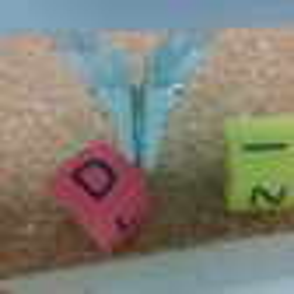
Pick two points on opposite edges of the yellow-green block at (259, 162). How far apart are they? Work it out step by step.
Physical span ≈ 4.4 cm
Endpoints: (259, 120), (259, 208)
Apparent span = 208 − 120 = 88 px
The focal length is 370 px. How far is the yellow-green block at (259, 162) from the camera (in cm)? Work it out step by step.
Distance from the camera = focal length × physical span ÷ apparent span = 370 × 4.4 ÷ 88 = 18.5 cm
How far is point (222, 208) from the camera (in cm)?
19.7
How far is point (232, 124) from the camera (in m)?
0.183
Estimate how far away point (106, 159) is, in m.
0.169
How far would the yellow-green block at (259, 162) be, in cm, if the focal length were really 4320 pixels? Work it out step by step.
Distance from the camera = focal length × physical span ÷ apparent span = 4320 × 4.4 ÷ 88 = 216.0 cm
